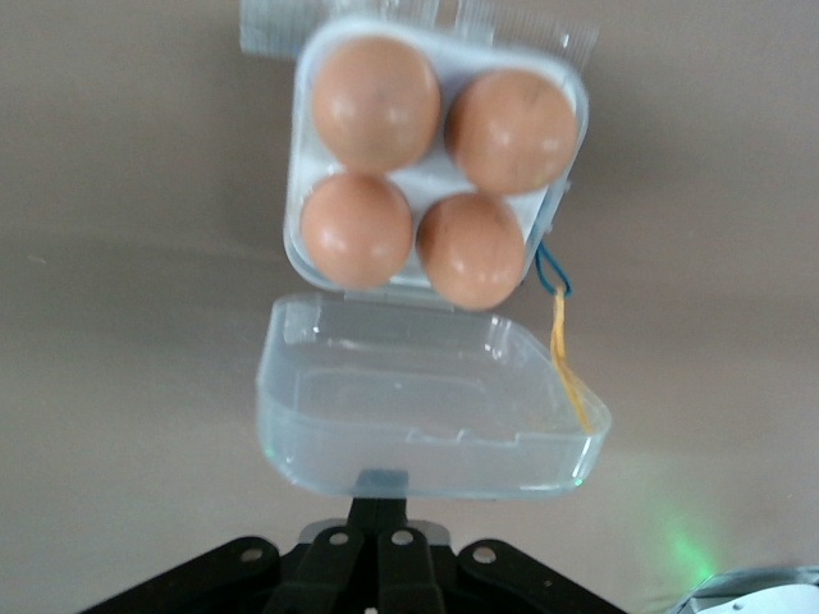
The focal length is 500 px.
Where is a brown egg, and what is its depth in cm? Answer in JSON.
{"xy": [509, 124], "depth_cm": 15.7}
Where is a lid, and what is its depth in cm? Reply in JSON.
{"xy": [388, 399], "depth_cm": 20.2}
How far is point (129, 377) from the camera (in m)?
0.263
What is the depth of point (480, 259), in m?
0.182
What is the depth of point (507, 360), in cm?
23.7
